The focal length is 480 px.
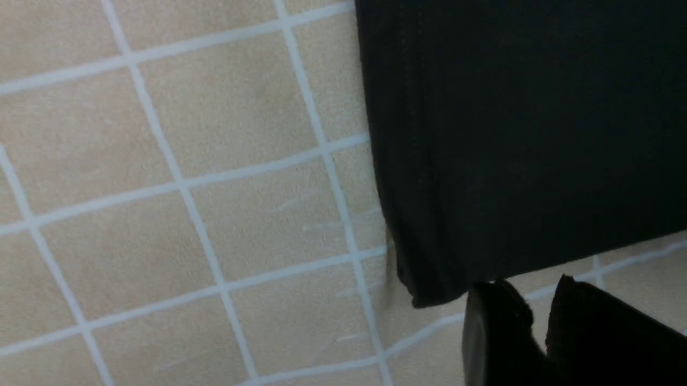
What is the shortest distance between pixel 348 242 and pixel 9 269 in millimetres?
111

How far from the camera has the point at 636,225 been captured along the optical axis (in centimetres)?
19.7

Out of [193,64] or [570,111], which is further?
[570,111]

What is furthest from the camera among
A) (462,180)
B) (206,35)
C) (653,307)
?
(653,307)

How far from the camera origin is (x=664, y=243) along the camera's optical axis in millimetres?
203

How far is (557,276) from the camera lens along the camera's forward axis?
0.650 feet

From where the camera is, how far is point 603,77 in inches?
6.94

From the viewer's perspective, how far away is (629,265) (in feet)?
0.67

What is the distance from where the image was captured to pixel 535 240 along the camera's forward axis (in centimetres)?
19.0

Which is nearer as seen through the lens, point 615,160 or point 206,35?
point 206,35

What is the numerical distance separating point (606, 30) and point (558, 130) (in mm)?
38

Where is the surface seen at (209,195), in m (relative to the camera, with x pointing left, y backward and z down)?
(0.045, -0.161, -0.001)

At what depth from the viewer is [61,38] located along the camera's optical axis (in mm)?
140

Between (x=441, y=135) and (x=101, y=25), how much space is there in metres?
0.11

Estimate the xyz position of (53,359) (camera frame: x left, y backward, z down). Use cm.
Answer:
(10.0, -16.7, 5.5)

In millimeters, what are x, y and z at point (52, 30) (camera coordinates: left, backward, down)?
(84, -139, -48)

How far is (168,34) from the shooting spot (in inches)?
5.73

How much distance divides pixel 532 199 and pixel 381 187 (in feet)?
0.20

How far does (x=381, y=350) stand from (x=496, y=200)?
7.3cm

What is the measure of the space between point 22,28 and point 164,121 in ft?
0.15

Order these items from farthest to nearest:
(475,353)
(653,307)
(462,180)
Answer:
1. (653,307)
2. (462,180)
3. (475,353)

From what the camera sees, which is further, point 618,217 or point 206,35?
point 618,217

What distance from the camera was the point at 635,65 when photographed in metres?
0.18
